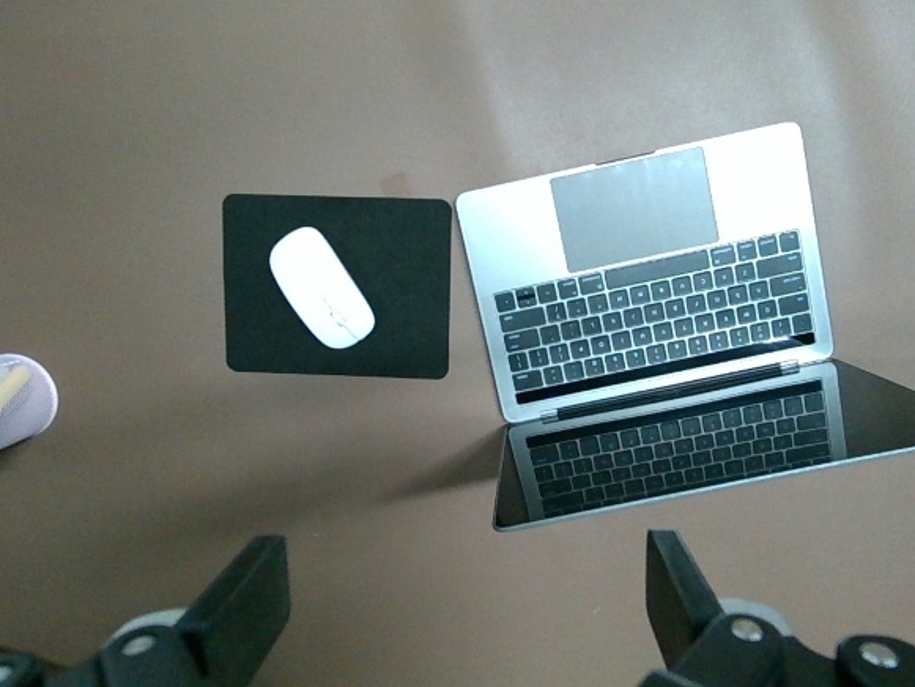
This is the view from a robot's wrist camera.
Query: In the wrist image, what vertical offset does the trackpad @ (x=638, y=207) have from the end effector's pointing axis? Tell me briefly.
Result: Roughly 124 millimeters up.
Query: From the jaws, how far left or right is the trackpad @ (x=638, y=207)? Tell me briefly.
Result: Looks like 122 millimeters to the right.
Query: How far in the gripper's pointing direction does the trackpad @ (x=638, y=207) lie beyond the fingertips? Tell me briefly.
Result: 379 millimeters ahead.
